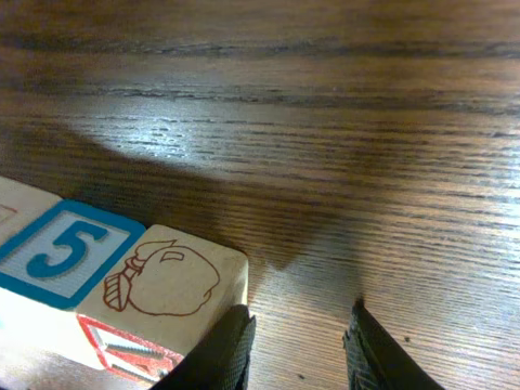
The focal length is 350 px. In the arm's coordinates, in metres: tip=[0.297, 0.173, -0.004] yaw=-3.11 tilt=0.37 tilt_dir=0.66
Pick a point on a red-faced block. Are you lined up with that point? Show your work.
Red-faced block: pixel (170, 284)
Spot straight below the gripper: (304, 301)
Error right in the image ≈ -0.031 m
Error up in the image ≈ 0.014 m
Image right, in the arm's axes = (cos(yaw), sin(yaw)) = (cos(-3.11), sin(-3.11)) = (-1.000, -0.032)
Image up, in the arm's axes = (-sin(yaw), cos(yaw)) = (0.032, -1.000)
Move = error right × image right + error up × image up = -0.031 × (-1.000, -0.032) + 0.014 × (0.032, -1.000) = (0.031, -0.013) m
Goal = tip + move = (0.297, 0.173) + (0.031, -0.013) = (0.328, 0.160) m
Distance to move = √(0.031² + (-0.013)²) = 0.034 m
Lined up (within 0.02 m)? 0.034 ≥ 0.02, so no
